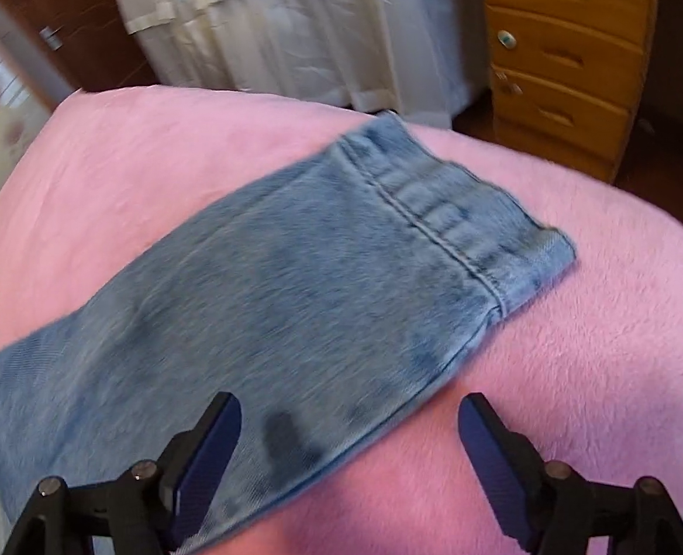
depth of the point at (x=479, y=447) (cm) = 9.0
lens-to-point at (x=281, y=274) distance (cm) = 17.1
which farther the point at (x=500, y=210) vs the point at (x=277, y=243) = point at (x=277, y=243)
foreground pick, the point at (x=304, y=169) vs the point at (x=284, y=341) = point at (x=284, y=341)
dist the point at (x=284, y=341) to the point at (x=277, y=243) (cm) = 5.4
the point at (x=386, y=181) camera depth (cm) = 18.0
